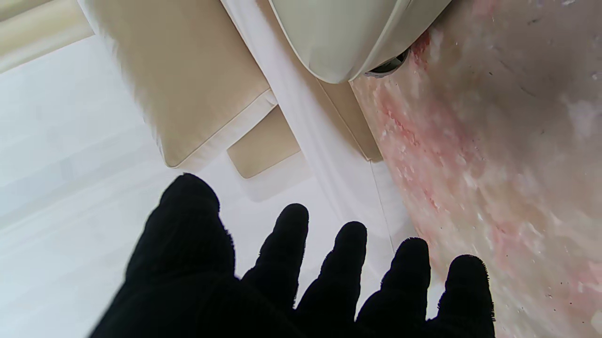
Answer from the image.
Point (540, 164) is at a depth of 0.173 m.
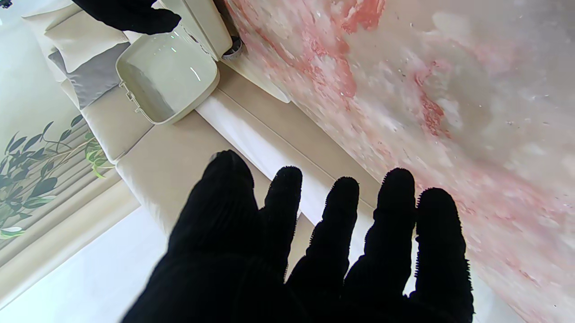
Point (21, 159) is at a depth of 0.590 m.
